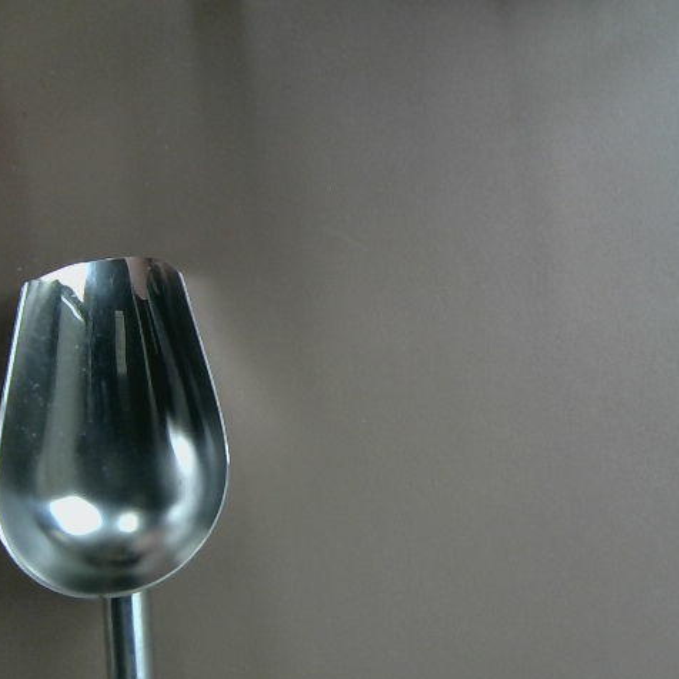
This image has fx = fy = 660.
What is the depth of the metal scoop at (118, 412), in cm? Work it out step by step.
Actual span ≈ 14.8 cm
Opposite edges: (93, 596), (139, 258)
Span in pixels = √((139 - 93)² + (596 - 258)²) = 341 px
Distance from the camera = focal length · actual span / span in pixels = 660 · 14.8 / 341 = 28.6 cm
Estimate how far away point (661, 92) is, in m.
0.339
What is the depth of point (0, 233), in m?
0.312
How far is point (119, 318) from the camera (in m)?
0.303
